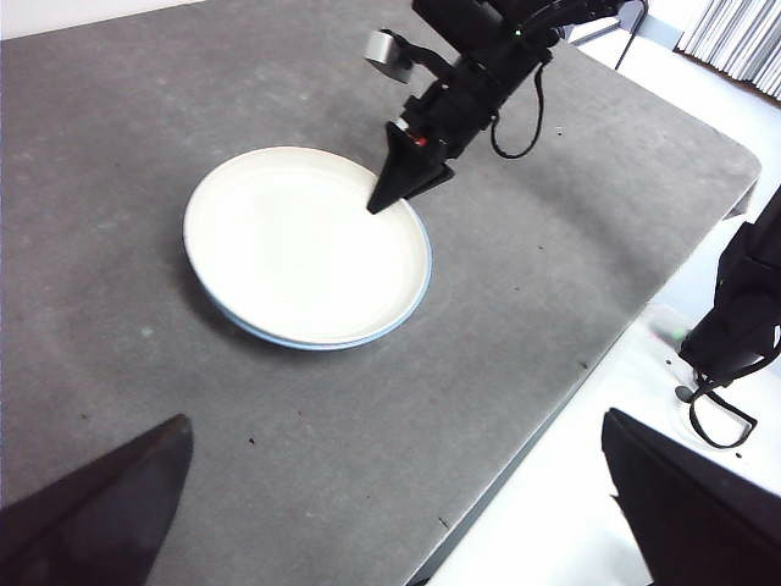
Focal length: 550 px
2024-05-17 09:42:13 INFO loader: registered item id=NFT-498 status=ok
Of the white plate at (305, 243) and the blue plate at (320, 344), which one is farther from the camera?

The white plate

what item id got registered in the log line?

the registered item id is NFT-498.

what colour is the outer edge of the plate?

light blue

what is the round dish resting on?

the round dish is resting on a dark grey table.

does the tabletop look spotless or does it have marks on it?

it has small dark specks and marks scattered over it.

